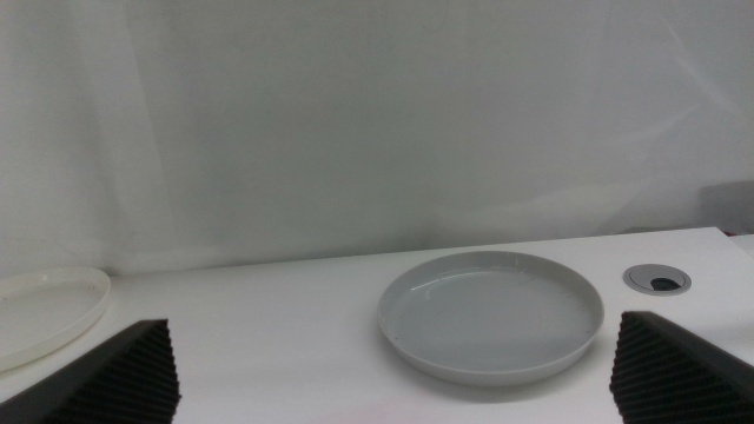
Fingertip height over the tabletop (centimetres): 19.4
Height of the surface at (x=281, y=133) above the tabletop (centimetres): 15.0
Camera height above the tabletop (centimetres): 26.7
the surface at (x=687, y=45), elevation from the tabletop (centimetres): 19.1
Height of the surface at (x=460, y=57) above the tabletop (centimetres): 20.7
